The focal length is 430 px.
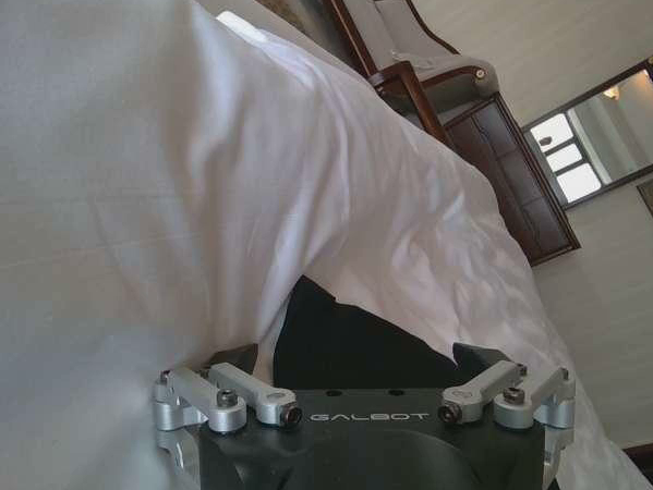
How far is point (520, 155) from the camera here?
2.766m

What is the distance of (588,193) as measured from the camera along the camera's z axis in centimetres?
300.1

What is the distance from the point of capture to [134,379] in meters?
0.133

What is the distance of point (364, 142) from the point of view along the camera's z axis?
292 millimetres

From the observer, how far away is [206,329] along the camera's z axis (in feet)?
0.526

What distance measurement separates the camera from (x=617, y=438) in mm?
3076

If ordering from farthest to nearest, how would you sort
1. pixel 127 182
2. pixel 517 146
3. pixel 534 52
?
1. pixel 534 52
2. pixel 517 146
3. pixel 127 182

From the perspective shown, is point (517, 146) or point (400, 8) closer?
point (517, 146)

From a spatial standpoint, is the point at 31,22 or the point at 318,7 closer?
the point at 31,22

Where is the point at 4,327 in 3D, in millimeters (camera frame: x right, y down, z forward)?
(-72, 19, 96)

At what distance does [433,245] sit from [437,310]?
6.56 inches

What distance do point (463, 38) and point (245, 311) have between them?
11.910ft

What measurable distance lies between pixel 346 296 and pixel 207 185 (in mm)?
144

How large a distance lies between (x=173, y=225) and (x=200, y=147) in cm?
3.2

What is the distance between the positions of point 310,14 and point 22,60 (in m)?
3.308

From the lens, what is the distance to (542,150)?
3093 mm

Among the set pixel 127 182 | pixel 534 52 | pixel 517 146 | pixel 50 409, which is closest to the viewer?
pixel 50 409

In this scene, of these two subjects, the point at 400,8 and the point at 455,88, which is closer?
the point at 455,88

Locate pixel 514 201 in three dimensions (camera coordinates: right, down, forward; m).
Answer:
(1.235, -0.283, 2.808)

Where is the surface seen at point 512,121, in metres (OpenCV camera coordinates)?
(1.210, -0.802, 2.772)

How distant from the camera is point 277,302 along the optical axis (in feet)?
0.679

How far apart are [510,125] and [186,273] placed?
301.0 centimetres

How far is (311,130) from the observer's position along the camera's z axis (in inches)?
8.85
